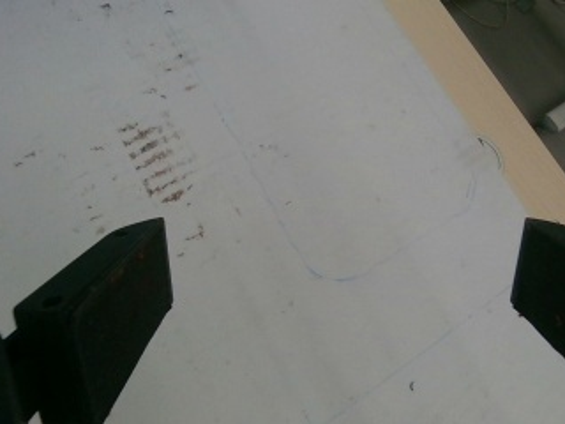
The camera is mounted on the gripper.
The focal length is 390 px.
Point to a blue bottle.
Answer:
I can't find the blue bottle in this picture.
Locate the counter and estimate the distance from the camera (mm).
Answer:
(301, 106), 329 millimetres
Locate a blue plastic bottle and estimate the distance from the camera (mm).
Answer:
This photo doesn't show any blue plastic bottle.
What depth does the camera see the spot at pixel (196, 129) at? (in mm) Use a full sentence.
Answer:
The camera sees the spot at pixel (196, 129) at a depth of 309 millimetres.
